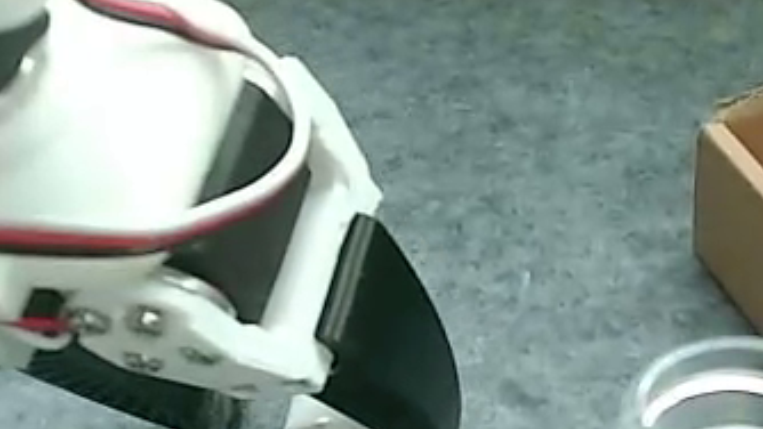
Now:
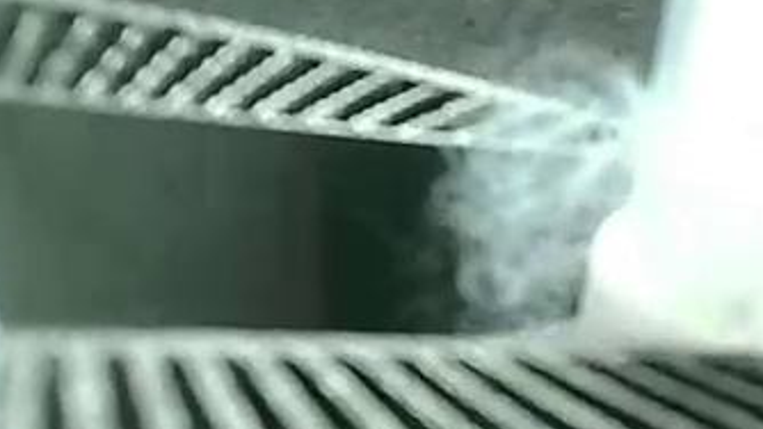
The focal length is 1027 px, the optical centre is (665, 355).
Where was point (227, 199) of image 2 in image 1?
out of view
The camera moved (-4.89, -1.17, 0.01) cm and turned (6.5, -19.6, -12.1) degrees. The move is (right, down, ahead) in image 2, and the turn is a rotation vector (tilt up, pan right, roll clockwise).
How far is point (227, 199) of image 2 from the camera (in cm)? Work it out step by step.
Same point in image 1: out of view, so can't triangulate
Depth by eye ≈ 7.9 cm
